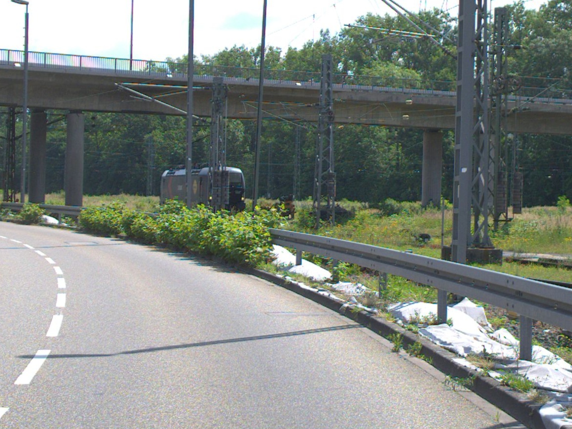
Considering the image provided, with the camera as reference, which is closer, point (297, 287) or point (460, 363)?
point (460, 363)

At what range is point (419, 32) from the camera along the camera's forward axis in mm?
45006

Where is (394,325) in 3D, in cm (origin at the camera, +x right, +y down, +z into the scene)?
(118, 120, 1831)

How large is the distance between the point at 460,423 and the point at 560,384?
167 centimetres

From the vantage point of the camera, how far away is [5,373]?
551 inches

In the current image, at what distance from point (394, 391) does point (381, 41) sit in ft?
107

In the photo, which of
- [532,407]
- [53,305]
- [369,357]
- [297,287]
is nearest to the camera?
[532,407]

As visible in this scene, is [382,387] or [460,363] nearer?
[382,387]

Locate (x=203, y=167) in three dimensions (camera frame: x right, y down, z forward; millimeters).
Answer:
(-2471, -1389, 50200)

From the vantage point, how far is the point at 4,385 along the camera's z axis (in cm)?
1310

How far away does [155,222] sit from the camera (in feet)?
159

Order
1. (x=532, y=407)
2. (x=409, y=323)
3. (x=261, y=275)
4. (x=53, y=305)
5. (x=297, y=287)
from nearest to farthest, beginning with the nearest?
1. (x=532, y=407)
2. (x=409, y=323)
3. (x=53, y=305)
4. (x=297, y=287)
5. (x=261, y=275)

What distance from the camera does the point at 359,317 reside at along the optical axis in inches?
792

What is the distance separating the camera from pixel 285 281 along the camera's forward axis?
27306 mm

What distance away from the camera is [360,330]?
18.3 meters

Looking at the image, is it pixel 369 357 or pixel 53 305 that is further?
pixel 53 305

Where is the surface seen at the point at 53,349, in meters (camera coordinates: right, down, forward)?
(-2.22, 1.28, 16.05)

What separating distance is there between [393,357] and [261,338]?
2249 mm

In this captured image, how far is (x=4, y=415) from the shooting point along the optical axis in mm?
11395

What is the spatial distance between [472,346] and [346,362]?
1246 millimetres

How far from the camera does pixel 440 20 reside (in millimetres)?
43810

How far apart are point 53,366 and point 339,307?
814cm

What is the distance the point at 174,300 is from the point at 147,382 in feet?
32.7
